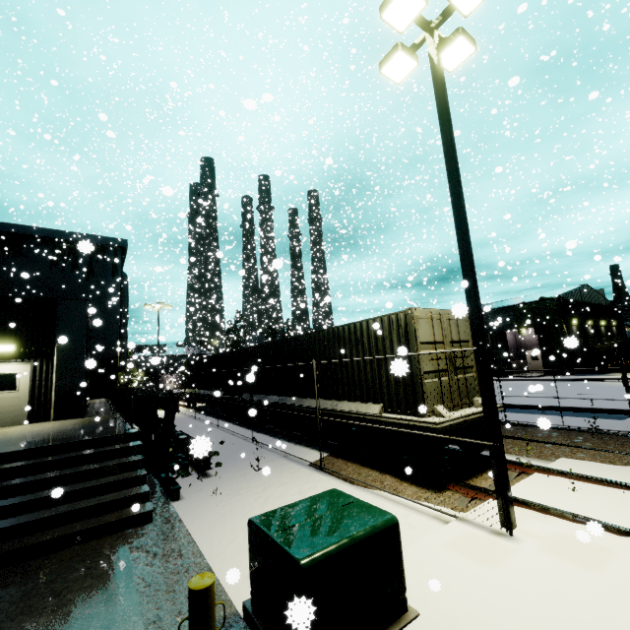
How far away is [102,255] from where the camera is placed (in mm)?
28766

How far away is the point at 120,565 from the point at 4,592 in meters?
1.50

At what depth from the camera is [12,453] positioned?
287 inches

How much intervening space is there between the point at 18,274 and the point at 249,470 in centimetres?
2797

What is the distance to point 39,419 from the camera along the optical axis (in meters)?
12.5

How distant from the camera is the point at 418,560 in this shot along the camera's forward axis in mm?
4512

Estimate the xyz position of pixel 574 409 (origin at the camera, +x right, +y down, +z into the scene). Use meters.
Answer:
(12.46, 4.56, 15.13)

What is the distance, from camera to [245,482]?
8.64m

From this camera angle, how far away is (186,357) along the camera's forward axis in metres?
71.9

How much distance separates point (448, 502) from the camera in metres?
6.51

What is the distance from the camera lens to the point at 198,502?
24.7ft

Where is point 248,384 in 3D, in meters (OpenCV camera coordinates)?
(-3.48, 3.63, 16.48)

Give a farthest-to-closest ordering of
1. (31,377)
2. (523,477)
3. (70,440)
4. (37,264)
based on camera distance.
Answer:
(37,264) > (31,377) > (70,440) > (523,477)

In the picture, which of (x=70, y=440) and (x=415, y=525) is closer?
(x=415, y=525)

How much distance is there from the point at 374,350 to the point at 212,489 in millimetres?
5710

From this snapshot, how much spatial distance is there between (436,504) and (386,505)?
1.02 meters

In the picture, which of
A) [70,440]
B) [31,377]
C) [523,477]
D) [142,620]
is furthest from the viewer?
[31,377]

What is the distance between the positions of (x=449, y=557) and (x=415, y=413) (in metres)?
3.33

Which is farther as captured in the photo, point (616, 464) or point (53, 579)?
point (616, 464)

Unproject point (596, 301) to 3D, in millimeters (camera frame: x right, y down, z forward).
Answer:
(36050, -1705, 40406)

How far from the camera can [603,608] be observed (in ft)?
11.3

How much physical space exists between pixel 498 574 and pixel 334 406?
20.5 ft

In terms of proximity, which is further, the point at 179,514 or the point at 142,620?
the point at 179,514
